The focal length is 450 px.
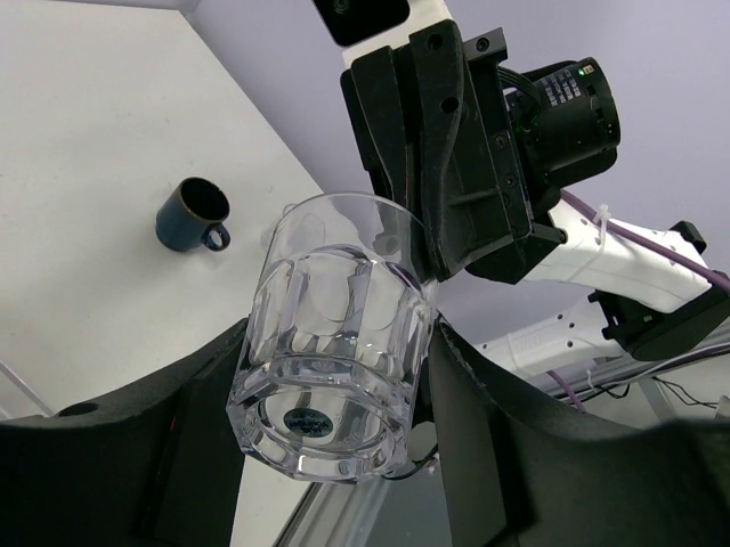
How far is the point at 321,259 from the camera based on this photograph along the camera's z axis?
0.12 m

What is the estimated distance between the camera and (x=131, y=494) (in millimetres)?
64

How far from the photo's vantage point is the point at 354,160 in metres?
0.83

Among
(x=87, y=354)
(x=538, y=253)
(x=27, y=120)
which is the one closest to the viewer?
(x=538, y=253)

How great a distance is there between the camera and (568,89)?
0.25 m

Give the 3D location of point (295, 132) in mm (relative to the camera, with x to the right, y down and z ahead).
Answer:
(-129, -276, 857)

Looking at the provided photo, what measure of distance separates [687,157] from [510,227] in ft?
2.06

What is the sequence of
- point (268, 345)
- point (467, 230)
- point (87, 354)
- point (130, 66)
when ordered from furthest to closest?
point (130, 66) → point (87, 354) → point (467, 230) → point (268, 345)

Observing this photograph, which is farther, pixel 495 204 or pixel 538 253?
pixel 538 253

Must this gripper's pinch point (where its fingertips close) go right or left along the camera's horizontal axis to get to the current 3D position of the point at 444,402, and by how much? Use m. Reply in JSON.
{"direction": "right", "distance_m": 0.027}

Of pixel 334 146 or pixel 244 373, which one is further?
pixel 334 146

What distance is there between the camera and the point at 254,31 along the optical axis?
79.7 cm

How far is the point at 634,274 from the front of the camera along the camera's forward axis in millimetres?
399

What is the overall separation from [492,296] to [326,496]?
0.49 metres

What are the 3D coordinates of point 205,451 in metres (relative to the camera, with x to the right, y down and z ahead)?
(-0.033, 0.037, 0.094)

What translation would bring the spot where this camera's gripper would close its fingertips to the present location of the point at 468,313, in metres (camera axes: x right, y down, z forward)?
(0.217, 0.058, 0.749)

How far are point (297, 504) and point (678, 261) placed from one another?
1.516 feet

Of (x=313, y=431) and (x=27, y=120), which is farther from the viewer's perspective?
(x=27, y=120)

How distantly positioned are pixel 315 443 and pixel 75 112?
597 millimetres

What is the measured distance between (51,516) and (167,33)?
2.803 ft

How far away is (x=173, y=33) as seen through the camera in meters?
0.74

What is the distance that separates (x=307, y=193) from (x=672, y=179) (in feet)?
1.91

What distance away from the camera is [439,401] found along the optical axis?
0.410 feet

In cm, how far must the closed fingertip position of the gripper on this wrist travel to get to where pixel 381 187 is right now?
9.6

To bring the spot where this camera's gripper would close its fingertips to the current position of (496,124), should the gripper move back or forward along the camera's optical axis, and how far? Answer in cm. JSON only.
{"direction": "forward", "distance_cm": 5.8}

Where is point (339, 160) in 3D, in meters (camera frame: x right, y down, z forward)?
(-0.046, -0.221, 0.848)

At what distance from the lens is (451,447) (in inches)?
4.31
